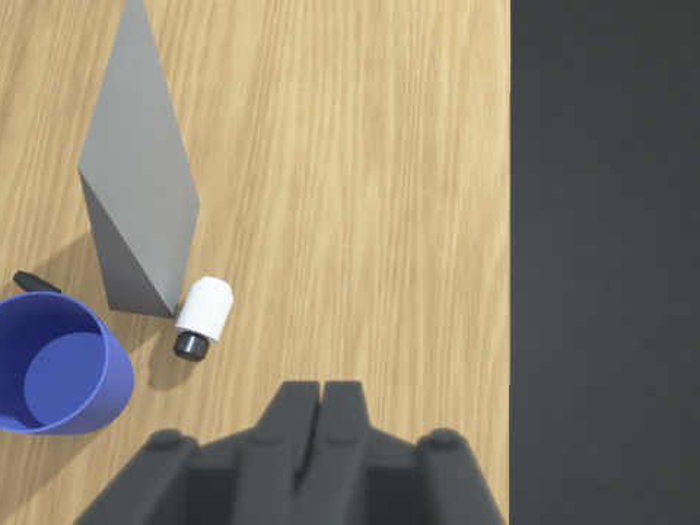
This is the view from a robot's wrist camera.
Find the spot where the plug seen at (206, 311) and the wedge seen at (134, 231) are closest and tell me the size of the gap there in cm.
~0.4 centimetres.

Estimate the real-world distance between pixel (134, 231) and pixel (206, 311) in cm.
~10.2 centimetres.

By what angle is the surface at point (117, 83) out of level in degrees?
~90°.

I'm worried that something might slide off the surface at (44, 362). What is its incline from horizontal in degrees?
~1°.

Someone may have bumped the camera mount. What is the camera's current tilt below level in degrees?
~71°.

